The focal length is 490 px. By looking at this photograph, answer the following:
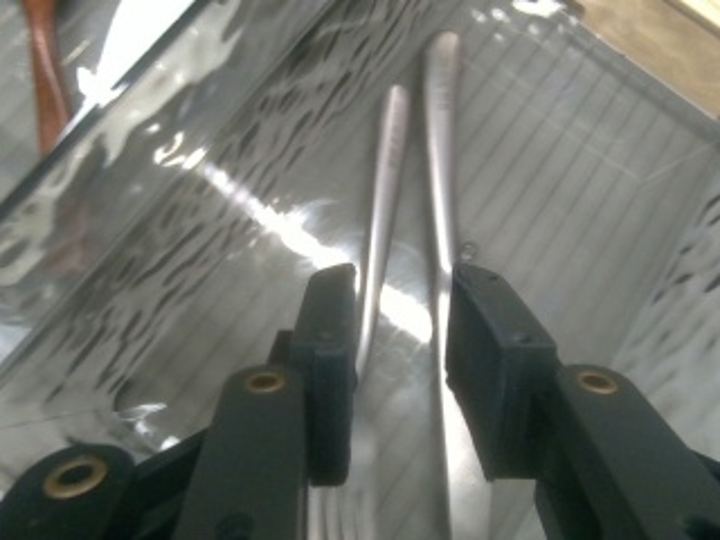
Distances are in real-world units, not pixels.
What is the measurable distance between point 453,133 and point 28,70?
0.17m

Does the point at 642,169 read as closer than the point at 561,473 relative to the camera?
No

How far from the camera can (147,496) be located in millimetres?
62

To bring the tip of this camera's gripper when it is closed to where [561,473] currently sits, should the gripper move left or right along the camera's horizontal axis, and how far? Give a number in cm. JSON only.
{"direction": "right", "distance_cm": 2.0}

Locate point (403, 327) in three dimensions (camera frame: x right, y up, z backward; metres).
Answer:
(0.017, -0.022, -0.189)

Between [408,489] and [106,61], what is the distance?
0.19 metres

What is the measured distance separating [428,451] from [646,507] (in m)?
0.14

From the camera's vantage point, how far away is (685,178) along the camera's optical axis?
217 millimetres

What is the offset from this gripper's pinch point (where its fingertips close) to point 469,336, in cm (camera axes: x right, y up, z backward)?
(1.2, -0.6, 2.1)

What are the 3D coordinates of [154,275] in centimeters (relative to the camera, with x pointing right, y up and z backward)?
(-5.7, -0.2, -13.5)

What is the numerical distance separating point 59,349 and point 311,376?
70mm

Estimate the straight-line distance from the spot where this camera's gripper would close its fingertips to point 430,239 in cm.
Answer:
8.9

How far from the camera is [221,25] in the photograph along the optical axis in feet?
0.45

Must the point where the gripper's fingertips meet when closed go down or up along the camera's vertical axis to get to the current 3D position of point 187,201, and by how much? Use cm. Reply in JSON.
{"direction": "up", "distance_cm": 2.4}

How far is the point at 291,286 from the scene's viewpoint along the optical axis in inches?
7.38

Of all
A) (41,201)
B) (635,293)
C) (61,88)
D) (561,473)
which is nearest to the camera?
(561,473)

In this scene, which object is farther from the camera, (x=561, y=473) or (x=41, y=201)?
(x=41, y=201)

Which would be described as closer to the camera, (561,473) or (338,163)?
(561,473)

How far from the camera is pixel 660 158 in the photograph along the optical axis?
21.8 centimetres

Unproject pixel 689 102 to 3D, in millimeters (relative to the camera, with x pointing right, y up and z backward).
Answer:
(153, 78, -225)

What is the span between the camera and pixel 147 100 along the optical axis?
0.420 ft

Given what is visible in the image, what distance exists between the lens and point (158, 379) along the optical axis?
175 mm

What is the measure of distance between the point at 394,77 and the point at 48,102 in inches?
5.33

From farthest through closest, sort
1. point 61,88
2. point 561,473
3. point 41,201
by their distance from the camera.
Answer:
point 61,88 > point 41,201 > point 561,473

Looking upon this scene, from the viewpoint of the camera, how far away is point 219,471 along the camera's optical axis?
0.180 ft

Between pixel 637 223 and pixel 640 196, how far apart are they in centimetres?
1.3

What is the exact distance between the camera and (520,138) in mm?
212
